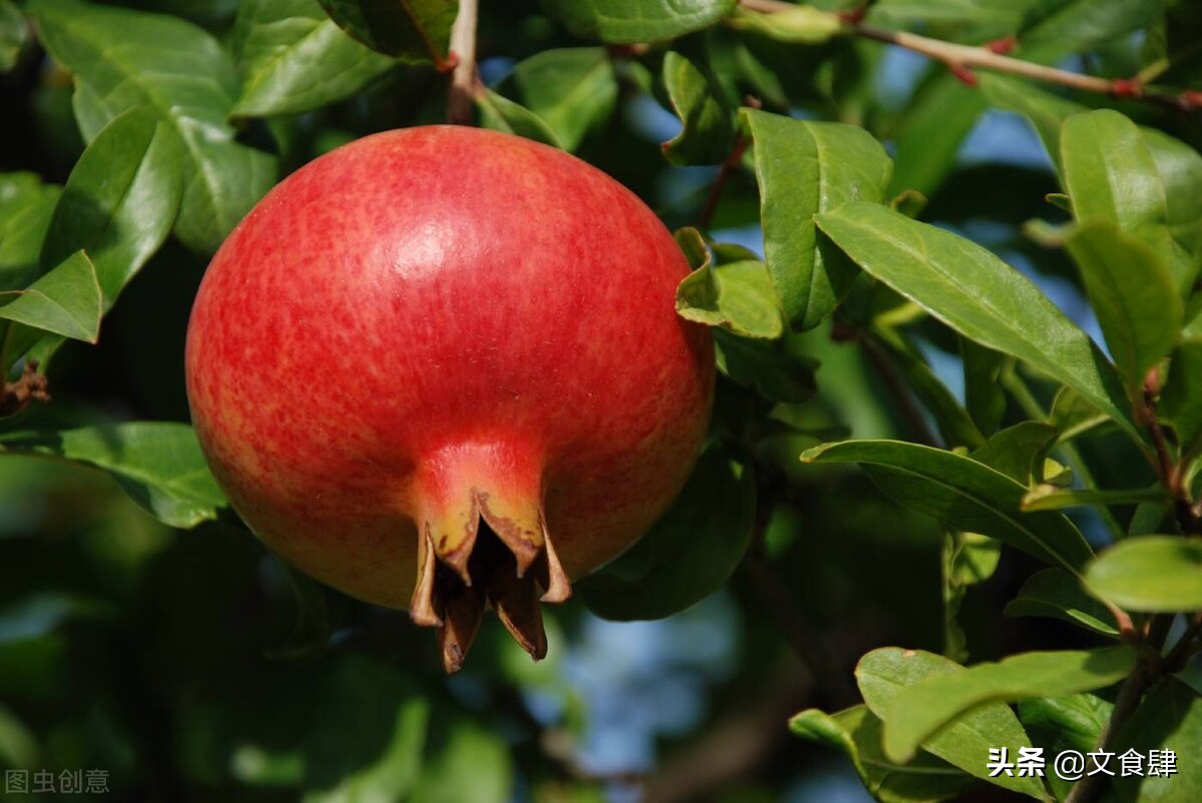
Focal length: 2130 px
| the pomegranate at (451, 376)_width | 87 mm |
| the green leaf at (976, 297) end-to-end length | 64 mm |
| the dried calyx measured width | 27 mm |
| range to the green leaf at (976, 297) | 362 mm |
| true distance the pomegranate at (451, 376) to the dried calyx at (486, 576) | 40 mm |
